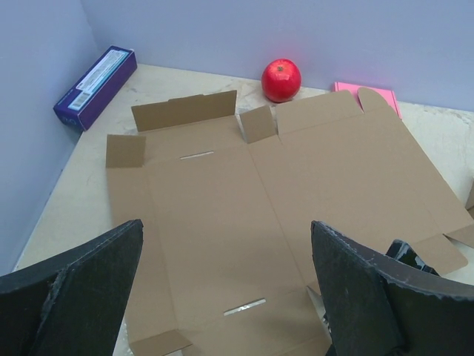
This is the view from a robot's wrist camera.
- Before I do anything, I need to know how wide the red apple at pixel (282, 76) is. [metres]
- 0.074 m
- checking depth order, the red apple at pixel (282, 76) or the paper box at pixel (227, 205) nearer the camera?
- the paper box
- Give the depth of the purple carton at pixel (78, 109) relative to the camera. [metres]
- 0.472 m
